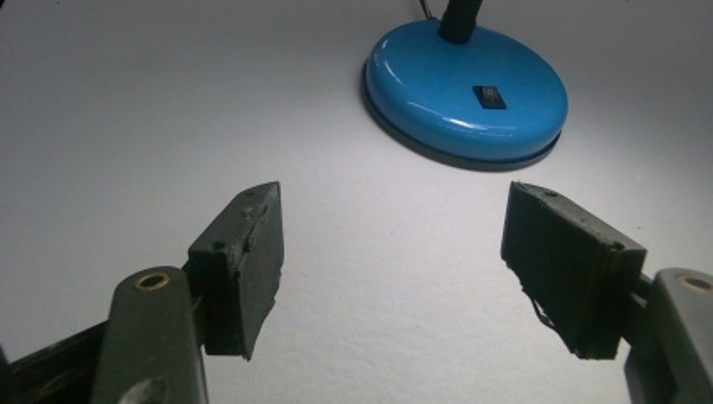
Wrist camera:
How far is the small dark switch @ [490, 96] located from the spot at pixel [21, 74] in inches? 11.4
